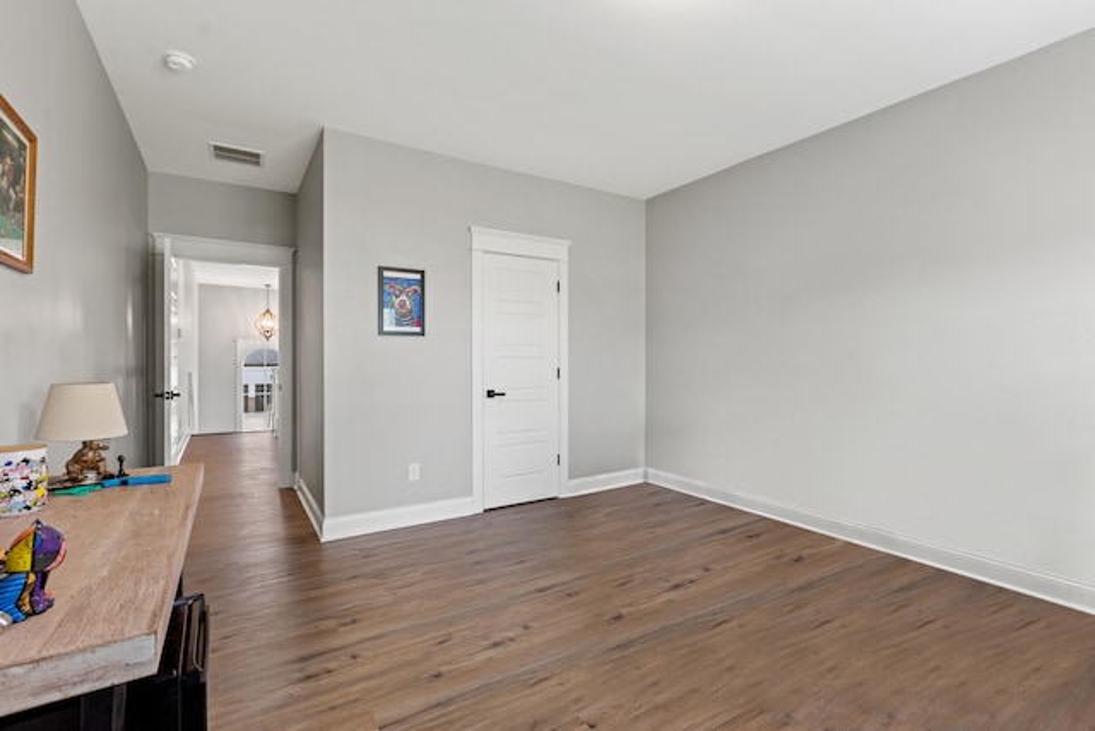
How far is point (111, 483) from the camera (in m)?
1.739
